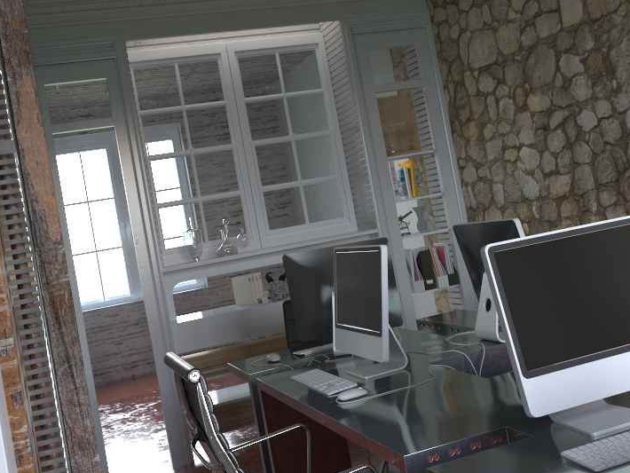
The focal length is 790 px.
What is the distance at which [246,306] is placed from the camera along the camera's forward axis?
519 cm

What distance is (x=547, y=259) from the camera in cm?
197

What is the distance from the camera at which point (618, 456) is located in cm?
171

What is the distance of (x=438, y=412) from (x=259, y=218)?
326 cm

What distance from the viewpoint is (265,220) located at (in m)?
5.46

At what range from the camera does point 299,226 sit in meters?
5.54

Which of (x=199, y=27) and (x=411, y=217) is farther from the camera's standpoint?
(x=411, y=217)

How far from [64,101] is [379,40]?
7.10ft

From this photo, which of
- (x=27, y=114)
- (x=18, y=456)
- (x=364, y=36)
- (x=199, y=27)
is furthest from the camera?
(x=364, y=36)

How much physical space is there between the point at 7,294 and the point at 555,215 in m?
4.30

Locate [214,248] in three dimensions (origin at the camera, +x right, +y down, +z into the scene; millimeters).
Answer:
(-685, 83, 5331)

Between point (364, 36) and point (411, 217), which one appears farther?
point (411, 217)

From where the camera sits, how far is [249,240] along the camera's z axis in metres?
5.31

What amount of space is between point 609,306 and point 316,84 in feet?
12.9

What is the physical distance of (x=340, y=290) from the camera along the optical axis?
10.5 feet

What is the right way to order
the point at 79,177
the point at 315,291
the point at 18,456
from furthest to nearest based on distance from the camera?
the point at 79,177 → the point at 315,291 → the point at 18,456

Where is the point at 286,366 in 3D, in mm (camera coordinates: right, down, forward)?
(-128, 570, 3499)

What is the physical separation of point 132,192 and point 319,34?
6.08 feet

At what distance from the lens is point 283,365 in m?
3.50

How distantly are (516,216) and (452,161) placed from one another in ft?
2.44

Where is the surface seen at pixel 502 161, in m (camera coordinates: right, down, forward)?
(1.20, -0.48, 5.06)

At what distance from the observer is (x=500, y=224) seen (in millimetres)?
3116

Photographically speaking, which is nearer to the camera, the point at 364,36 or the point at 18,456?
the point at 18,456
